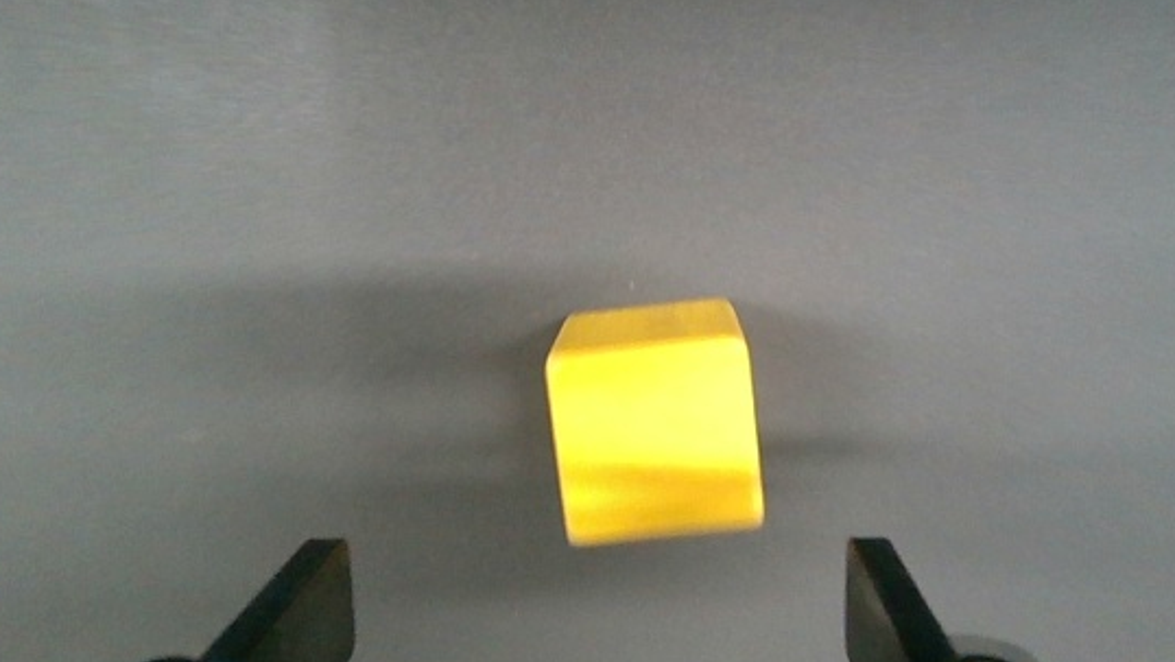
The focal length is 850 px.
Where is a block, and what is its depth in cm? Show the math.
Pixel: (654, 414)
Edge pixels: (554, 432), (753, 411)
Size in the image = √((753 − 554)² + (432 − 411)²) = 200 px
Actual size ≈ 4.7 cm
Depth = focal length × actual size ÷ size in the image = 850 × 4.7 ÷ 200 = 20.0 cm
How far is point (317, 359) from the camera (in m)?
0.252
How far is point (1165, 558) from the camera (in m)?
0.259
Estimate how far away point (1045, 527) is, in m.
0.258
